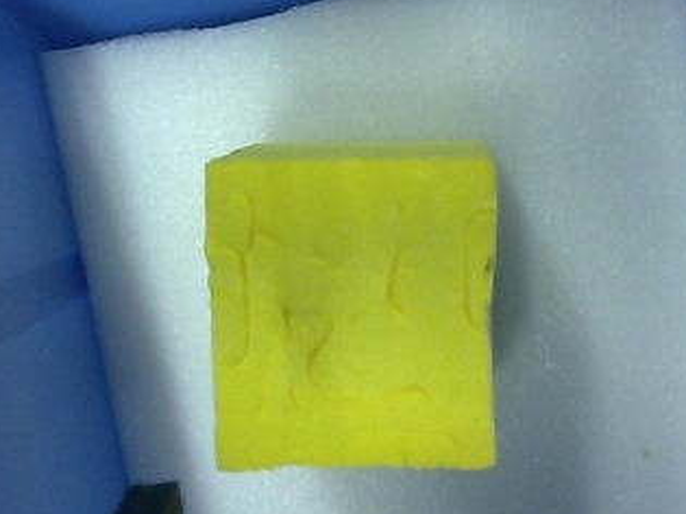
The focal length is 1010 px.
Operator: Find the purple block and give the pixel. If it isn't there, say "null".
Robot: null
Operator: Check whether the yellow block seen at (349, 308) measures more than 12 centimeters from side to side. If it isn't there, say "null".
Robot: no
